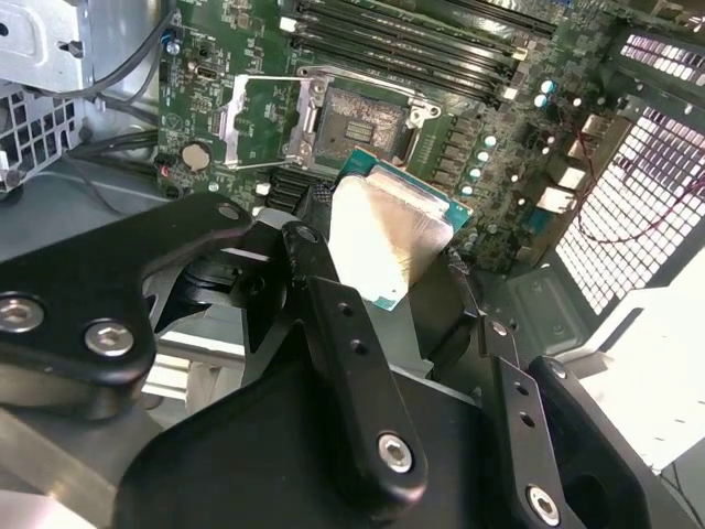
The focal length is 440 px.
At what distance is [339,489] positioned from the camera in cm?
6.1

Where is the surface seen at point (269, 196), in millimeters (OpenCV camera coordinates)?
(-63, -51, 339)

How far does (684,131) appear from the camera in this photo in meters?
0.23

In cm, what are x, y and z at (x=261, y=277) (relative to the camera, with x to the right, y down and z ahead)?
(-2.2, 0.4, 10.9)

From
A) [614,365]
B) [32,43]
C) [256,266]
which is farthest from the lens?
[614,365]

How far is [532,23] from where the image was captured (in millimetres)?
269

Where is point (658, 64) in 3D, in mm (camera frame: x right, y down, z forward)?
(169, -109, 238)

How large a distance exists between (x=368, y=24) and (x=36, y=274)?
0.27m

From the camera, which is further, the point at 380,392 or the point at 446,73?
the point at 446,73

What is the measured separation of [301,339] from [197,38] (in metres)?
0.27

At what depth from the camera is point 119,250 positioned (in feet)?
0.26

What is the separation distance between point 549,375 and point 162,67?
0.995 ft

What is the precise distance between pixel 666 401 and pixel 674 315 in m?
0.15

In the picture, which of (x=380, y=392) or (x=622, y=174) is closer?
(x=380, y=392)

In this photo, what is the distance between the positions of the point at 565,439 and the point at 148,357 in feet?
0.30

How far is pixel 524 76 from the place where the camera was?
29.0 centimetres

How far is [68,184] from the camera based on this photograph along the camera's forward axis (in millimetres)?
329

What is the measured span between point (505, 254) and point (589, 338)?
13.4 centimetres

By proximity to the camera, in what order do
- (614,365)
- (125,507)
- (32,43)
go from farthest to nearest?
(614,365) > (32,43) > (125,507)

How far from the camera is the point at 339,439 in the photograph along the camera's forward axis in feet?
0.21

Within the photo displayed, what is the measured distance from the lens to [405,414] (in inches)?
2.69

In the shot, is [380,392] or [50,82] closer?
[380,392]

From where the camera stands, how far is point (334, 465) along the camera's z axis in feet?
0.21
